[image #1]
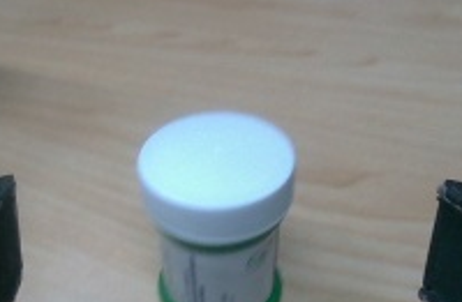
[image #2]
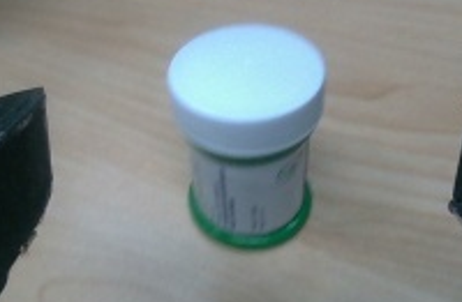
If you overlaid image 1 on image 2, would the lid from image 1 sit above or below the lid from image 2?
below

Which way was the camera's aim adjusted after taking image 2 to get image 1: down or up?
up

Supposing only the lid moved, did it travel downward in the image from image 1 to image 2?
no

